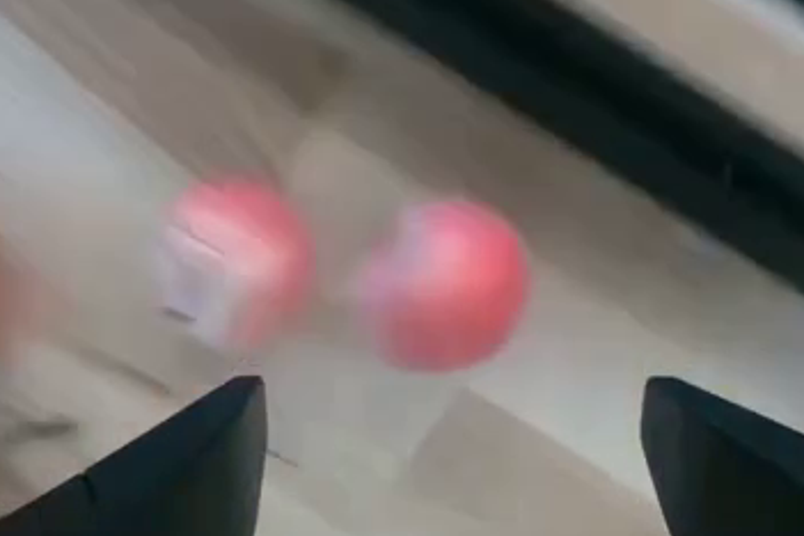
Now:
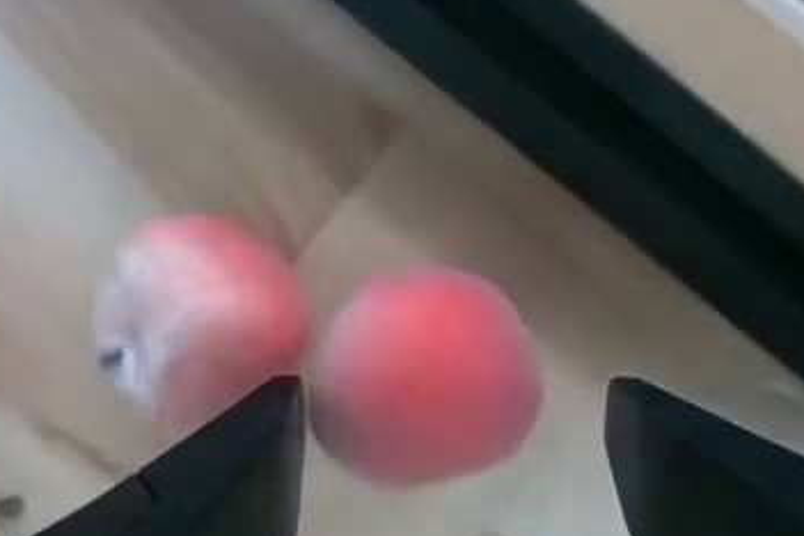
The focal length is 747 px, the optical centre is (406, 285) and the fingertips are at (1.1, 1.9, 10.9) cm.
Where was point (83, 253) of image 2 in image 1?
[105, 206]
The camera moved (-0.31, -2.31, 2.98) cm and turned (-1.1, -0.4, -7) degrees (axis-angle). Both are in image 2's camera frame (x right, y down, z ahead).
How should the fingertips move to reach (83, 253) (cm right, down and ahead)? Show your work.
Same point in image 1: (105, 206)
Lens distortion: small
Corrected for the turn = (105, 206) rotated by (1.1, 0.4, 7) degrees = (123, 156)
Shift in y = 156 - 253 = -97 px
Pixels from centre = 156 - 285 = -129 px
Depth = (focal length * move down - pixels from centre * move ahead) / shift = (747 * (-2.31) - (-129) * 2.98) / (-97) = (-1725.57 - (-384.42)) / (-97) = -1341.15 / (-97) = 13.8 cm
Right of the camera = (x - centre x) * depth / focal length = (83 - 406) * 13.8 / 747 = -6.0 cm
Down from the camera = (y - centre y) * depth / focal length = (253 - 285) * 13.8 / 747 = -0.6 cm
Offset = (right, down, depth) - fingertips = (-6.0, -0.6, 13.8) - (1.1, 1.9, 10.9) = (-7.1, -2.5, 2.9) cm
Would closing now pinch that exact spot? no
